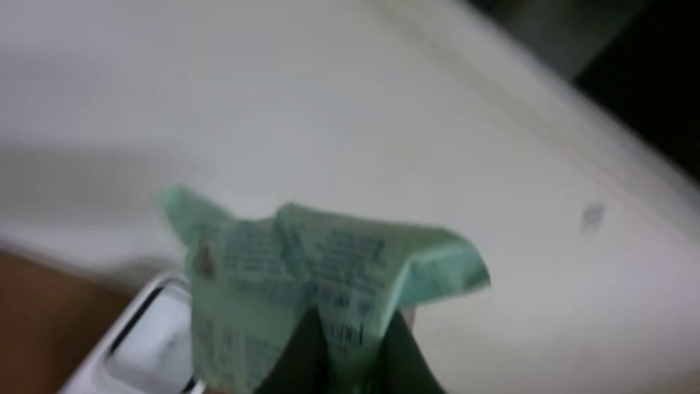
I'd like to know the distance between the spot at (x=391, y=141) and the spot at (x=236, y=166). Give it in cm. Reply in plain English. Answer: Around 12.9 cm, point to point.
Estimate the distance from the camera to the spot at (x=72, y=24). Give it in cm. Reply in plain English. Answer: Somewhere near 23.6 cm.
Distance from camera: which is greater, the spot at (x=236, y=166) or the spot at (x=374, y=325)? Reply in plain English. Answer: Looks like the spot at (x=236, y=166).
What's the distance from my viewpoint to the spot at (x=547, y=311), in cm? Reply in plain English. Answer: Looks like 39.5 cm.
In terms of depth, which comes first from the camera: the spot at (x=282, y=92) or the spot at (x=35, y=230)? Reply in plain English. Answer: the spot at (x=282, y=92)
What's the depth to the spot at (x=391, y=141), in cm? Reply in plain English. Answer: 28.9 cm from the camera.
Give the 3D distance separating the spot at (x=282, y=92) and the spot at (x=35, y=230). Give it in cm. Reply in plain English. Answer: ~28.3 cm
